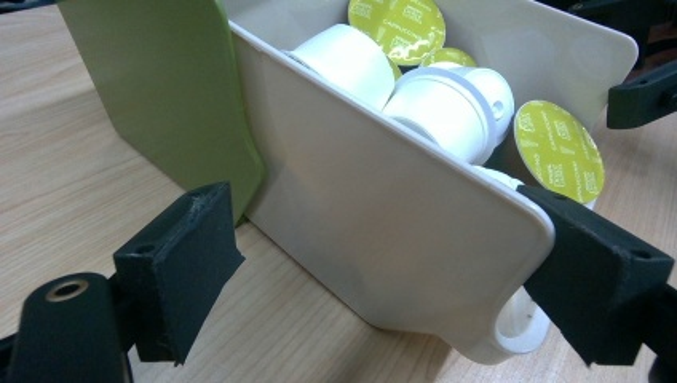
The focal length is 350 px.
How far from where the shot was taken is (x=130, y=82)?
16.9 cm

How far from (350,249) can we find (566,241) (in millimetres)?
80

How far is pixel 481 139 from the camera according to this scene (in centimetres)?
14.0

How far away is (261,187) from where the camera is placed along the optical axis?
0.514 ft

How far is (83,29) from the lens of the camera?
0.559 ft

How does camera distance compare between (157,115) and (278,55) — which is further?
(157,115)

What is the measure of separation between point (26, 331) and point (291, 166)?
88 millimetres

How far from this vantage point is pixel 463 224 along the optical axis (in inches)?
3.07

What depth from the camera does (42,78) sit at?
0.268 meters

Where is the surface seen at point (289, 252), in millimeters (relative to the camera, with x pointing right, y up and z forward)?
(-26, -32, 182)

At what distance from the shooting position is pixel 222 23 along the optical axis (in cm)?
10.2

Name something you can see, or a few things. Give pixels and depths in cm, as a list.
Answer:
- white side wall [376, 208]: 9.5 cm

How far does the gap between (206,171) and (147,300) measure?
0.365 ft

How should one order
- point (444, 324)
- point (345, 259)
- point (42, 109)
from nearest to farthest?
1. point (444, 324)
2. point (345, 259)
3. point (42, 109)

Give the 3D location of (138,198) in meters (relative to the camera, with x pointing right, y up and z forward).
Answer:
(-0.118, -0.004, 0.203)

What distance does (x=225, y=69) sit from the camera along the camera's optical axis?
112mm

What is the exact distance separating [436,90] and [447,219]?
75 mm

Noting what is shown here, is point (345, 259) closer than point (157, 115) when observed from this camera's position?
Yes
